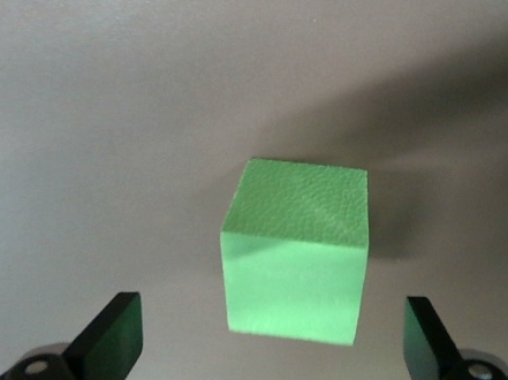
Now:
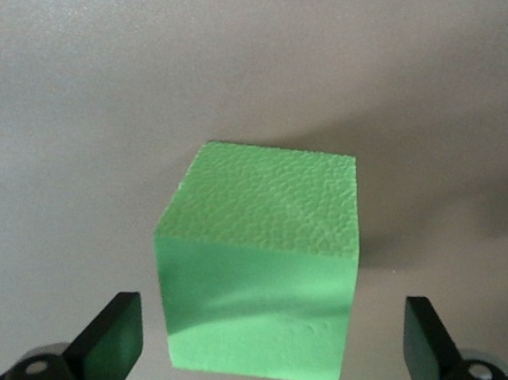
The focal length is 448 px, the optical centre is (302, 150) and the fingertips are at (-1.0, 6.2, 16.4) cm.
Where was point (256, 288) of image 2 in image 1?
[293, 271]
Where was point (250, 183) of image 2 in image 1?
[287, 192]
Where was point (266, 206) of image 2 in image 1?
[300, 210]
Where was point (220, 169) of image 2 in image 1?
[264, 181]
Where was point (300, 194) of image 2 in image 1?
[325, 200]
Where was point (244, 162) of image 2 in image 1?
[281, 176]
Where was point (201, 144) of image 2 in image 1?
[246, 160]
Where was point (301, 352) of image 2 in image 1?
[325, 319]
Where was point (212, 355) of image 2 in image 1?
[259, 320]
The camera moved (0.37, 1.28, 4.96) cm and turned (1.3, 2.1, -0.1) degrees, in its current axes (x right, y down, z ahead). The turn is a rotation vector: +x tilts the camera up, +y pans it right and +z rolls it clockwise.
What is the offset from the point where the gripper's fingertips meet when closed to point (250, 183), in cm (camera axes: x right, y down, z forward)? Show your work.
In image 1: (287, 192)
Lens distortion: small
Without the rotation = (287, 192) rotated by (-1.3, -2.1, 0.1) degrees = (270, 202)
Shift in x = 270 - 250 = 20 px
Pixels from centre = 270 - 302 = -32 px
Depth = (focal length × move right - pixels from centre × move ahead) / shift = (448 × 0.37 - (-32) × 4.96) / 20 = (165.76 - (-158.72)) / 20 = 324.48 / 20 = 16.2 cm
Right of the camera = (x - centre x) × depth / focal length = (250 - 302) × 16.2 / 448 = -1.9 cm
Down from the camera = (y - centre y) × depth / focal length = (183 - 150) × 16.2 / 448 = 1.2 cm
From the fingertips = (right, down, depth) - fingertips = (-1.9, 1.2, 16.2) - (-1.0, 6.2, 16.4) = (-0.9, -5.0, -0.2) cm
Between the fingers? no
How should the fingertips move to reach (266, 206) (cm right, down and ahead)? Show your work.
In image 1: (300, 210)
Lens distortion: small
Without the rotation = (300, 210) rotated by (-1.3, -2.1, 0.1) degrees = (283, 220)
Shift in x = 283 - 266 = 17 px
Pixels from centre = 283 - 302 = -19 px
Depth = (focal length × move right - pixels from centre × move ahead) / shift = (448 × 0.37 - (-19) × 4.96) / 17 = (165.76 - (-94.24)) / 17 = 260 / 17 = 15.3 cm
Right of the camera = (x - centre x) × depth / focal length = (266 - 302) × 15.3 / 448 = -1.2 cm
Down from the camera = (y - centre y) × depth / focal length = (206 - 150) × 15.3 / 448 = 1.9 cm
From the fingertips = (right, down, depth) - fingertips = (-1.2, 1.9, 15.3) - (-1.0, 6.2, 16.4) = (-0.2, -4.3, -1.1) cm
Between the fingers? no
